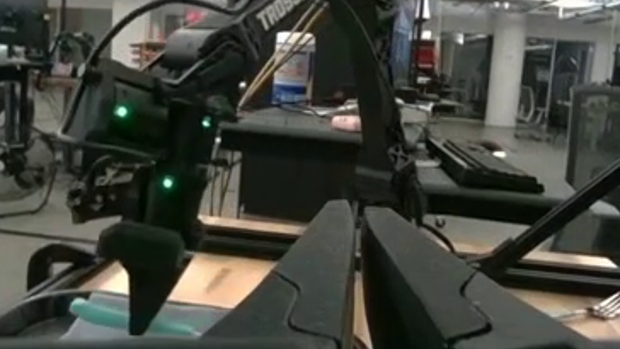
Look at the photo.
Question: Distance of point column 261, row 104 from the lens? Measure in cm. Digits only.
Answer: 152.3

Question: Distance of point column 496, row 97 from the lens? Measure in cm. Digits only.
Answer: 478.1

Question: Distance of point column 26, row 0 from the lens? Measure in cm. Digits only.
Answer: 374.0

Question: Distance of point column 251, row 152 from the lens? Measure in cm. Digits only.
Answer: 121.4

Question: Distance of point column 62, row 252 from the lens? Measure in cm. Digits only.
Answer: 70.6

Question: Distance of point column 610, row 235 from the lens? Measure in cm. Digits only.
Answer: 176.0

